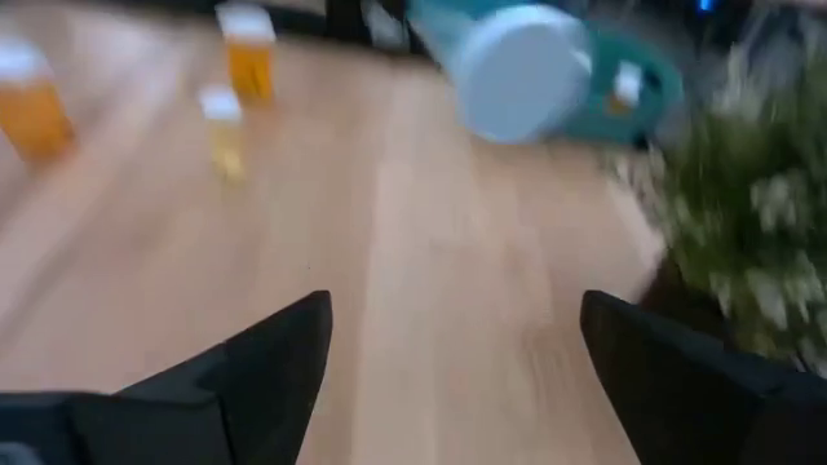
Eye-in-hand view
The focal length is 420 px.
From the camera's view, the bottle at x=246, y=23 is located, with respect to the hand, on the left.
The direction the white cap at x=220, y=101 must move sideways to be horizontally centred in the image is right.
The vertical direction in the image that takes the gripper away from the bottle is down.
Along the image's vertical axis, the bottle is displaced from the white cap at x=220, y=101 in this direction: up.
